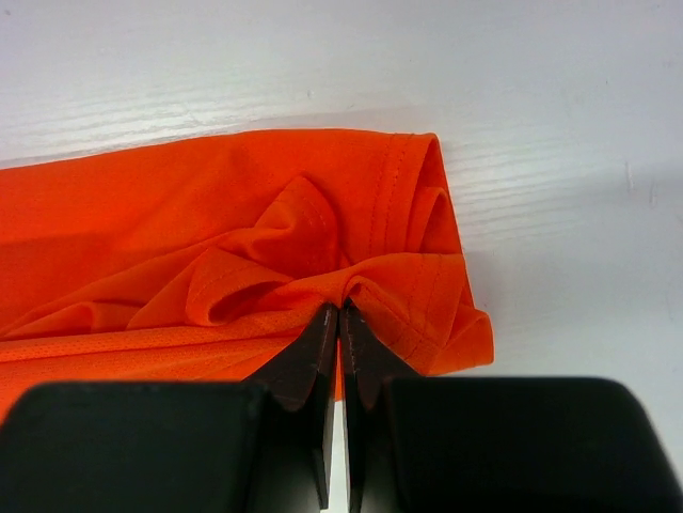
Question: What is the depth value of point (590, 224) in inches? Tell me briefly.
Answer: Point (590, 224) is at a depth of 7.3 in.

Question: Please determine how far apart point (145, 341) and point (400, 84) are. [inches] Tell me briefly.
Answer: As the crow flies, point (145, 341) to point (400, 84) is 5.9 in.

Question: What's nearer the camera in this picture, point (154, 384) or point (145, 341)? Tell me briefly.
Answer: Looking at point (154, 384) and point (145, 341), the camera sits closer to point (154, 384).

